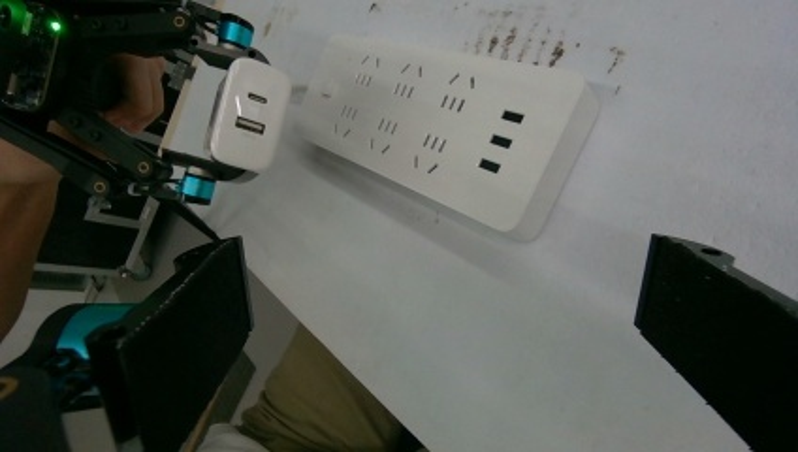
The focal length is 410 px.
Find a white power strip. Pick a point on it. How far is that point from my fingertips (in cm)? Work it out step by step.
Where the fingertips would meet: pixel (430, 249), depth ≈ 11.2 cm
White power strip: pixel (463, 125), depth ≈ 23.1 cm
Ahead = object depth - fingertip depth = 23.1 - 11.2 = 11.9 cm
Right of the fingertips ≈ 2.8 cm
Down from the fingertips ≈ -6.3 cm
Straight-line distance = √(ahead² + right² + down²) = √(11.9² + 2.8² + (-6.3)²) = 13.8 cm
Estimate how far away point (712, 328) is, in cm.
7.6
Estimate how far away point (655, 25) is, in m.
0.207
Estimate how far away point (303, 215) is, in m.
0.346
